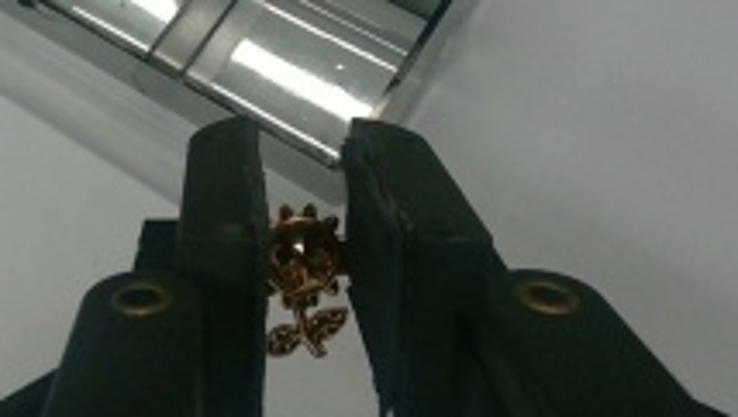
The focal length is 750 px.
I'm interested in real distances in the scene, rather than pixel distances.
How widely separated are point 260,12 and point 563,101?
8.7cm

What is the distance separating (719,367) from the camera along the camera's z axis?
0.640 feet

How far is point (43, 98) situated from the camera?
0.673 feet

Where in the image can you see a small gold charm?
[305, 280]

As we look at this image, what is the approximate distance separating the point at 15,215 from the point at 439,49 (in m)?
0.127

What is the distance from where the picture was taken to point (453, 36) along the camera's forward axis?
0.708ft

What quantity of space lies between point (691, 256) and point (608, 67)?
0.053m

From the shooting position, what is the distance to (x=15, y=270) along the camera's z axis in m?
0.191

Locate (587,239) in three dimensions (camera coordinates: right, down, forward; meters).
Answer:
(0.053, 0.007, 0.202)

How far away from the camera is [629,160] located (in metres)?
0.208

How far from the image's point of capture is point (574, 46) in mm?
217

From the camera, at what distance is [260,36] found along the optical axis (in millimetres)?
211

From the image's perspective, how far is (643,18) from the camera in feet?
0.721

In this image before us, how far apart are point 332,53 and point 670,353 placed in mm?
112

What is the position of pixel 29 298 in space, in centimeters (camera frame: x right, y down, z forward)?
(-9.0, 2.4, 19.0)
